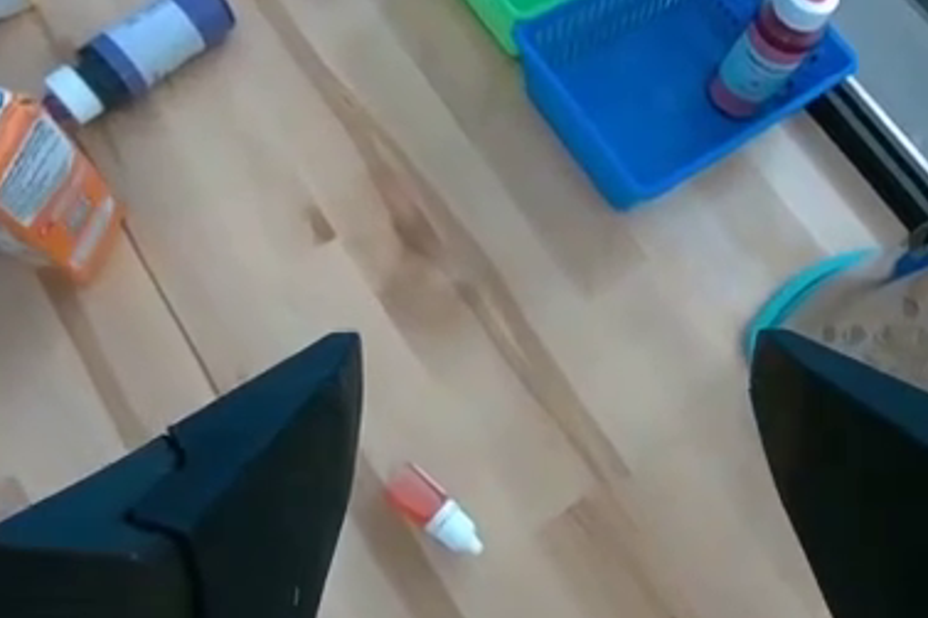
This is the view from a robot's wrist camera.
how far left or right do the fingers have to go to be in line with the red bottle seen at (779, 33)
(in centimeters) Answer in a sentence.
The lateral shift required before the jaws line up with the red bottle seen at (779, 33) is 12.4 cm to the right.
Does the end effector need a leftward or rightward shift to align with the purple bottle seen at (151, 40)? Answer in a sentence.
To bring the tool in line with the purple bottle seen at (151, 40), nudge it left.
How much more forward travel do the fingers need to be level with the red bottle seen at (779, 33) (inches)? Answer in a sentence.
The along-axis distance from the fingertips to the red bottle seen at (779, 33) works out to 12.0 in.
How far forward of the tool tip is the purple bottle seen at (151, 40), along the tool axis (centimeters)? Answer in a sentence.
Along the tool axis, the purple bottle seen at (151, 40) sits beyond the tool tip by 31.2 cm.
